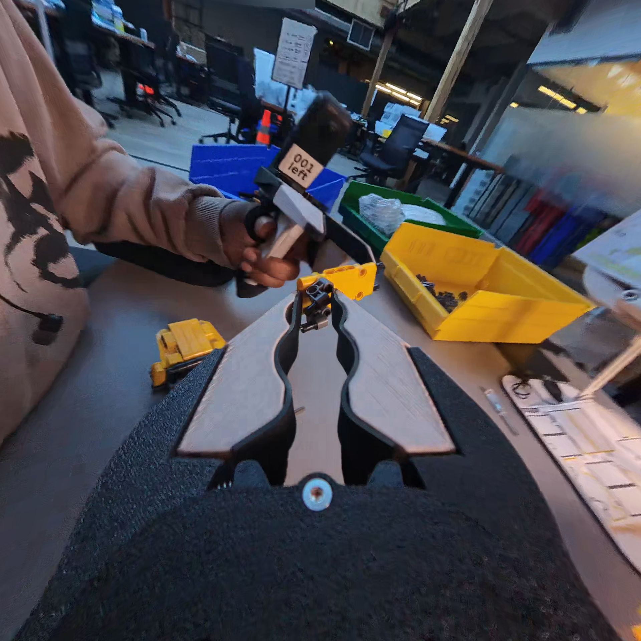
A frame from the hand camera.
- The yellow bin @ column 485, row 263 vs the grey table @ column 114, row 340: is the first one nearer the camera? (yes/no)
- no
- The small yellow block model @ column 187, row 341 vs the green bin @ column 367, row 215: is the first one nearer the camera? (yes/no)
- yes
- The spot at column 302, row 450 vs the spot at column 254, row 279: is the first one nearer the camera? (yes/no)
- yes
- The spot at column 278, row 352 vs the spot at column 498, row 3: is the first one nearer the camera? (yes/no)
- yes
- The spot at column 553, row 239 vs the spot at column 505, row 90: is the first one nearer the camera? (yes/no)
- yes
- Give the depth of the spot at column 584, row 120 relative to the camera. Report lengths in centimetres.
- 367.7 cm
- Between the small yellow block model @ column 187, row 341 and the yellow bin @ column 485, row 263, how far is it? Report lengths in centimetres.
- 62.5 cm
